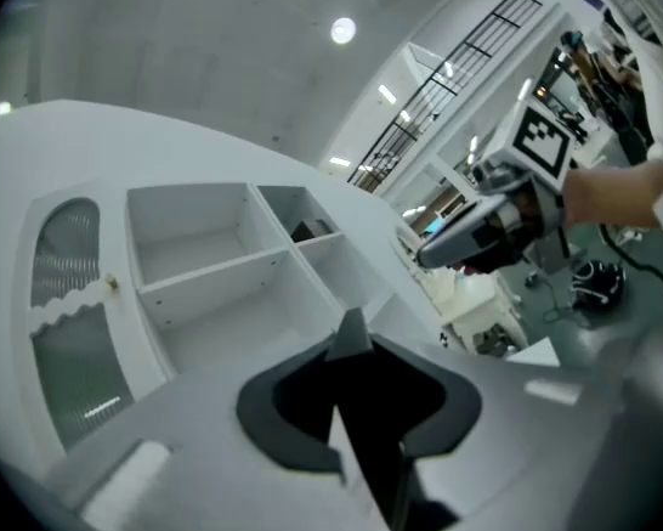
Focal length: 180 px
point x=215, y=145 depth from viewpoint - 107 cm
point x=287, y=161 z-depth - 153 cm
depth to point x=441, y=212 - 666 cm
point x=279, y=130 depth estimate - 399 cm
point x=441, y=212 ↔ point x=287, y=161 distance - 727 cm
